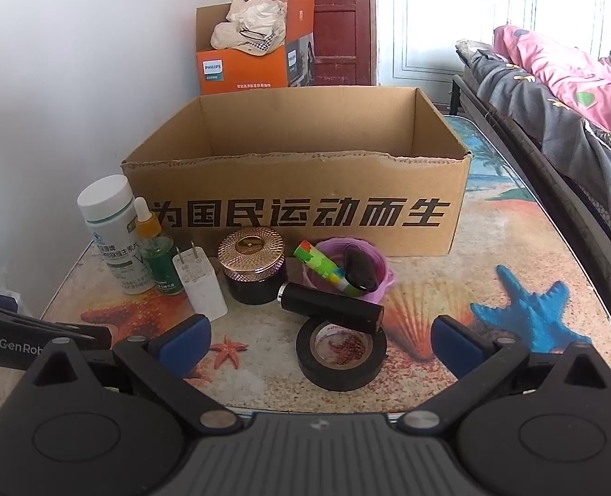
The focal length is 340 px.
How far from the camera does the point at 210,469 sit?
0.045m

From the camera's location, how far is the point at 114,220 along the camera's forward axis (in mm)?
301

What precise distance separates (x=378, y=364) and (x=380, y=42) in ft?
7.013

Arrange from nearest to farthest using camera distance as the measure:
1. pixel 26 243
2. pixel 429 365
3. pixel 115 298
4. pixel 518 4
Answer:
pixel 429 365
pixel 115 298
pixel 26 243
pixel 518 4

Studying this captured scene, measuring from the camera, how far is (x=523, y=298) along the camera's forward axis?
1.028ft

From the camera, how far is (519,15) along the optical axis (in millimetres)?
1461

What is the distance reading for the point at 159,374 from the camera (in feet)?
0.228

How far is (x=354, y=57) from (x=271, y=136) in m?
1.810

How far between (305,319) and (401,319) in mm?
92

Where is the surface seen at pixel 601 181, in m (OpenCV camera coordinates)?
(0.431, -0.094, 0.359)

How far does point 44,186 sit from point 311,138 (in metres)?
0.834

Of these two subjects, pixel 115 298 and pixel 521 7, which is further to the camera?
pixel 521 7

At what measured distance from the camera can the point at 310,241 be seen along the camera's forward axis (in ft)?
1.163

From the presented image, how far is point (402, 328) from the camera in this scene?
311mm

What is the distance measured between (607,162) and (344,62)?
6.427 feet

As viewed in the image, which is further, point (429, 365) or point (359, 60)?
point (359, 60)

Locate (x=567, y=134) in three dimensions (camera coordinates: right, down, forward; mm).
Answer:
(470, -202, 465)

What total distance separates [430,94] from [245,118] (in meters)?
1.929

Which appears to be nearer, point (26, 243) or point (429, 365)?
point (429, 365)

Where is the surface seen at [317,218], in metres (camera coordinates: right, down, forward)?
(0.012, -0.029, 0.334)

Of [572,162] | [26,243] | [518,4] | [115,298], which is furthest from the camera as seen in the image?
[518,4]

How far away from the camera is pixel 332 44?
75.71 inches

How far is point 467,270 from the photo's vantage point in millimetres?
355
